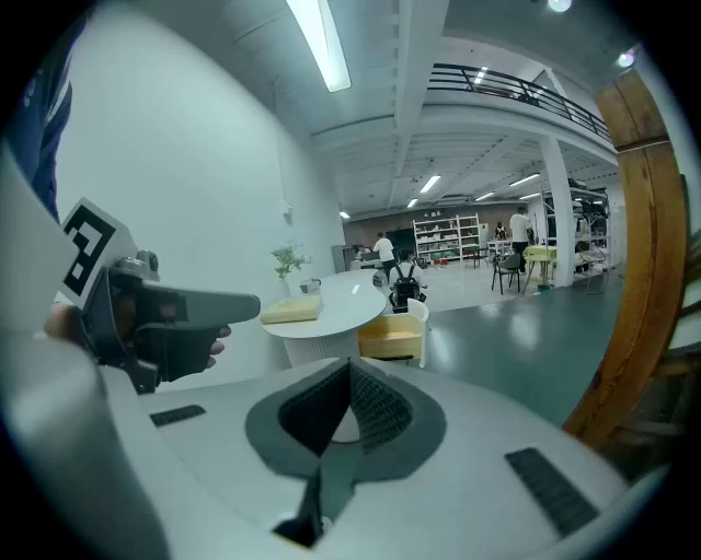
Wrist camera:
depth at the spot at x=236, y=348: 0.62 meters
deeper of the spot at x=337, y=152 and the spot at x=250, y=329: the spot at x=337, y=152
dist the spot at x=236, y=348 to the spot at x=325, y=246: 1.50 meters
the spot at x=325, y=246 depth: 1.94 meters
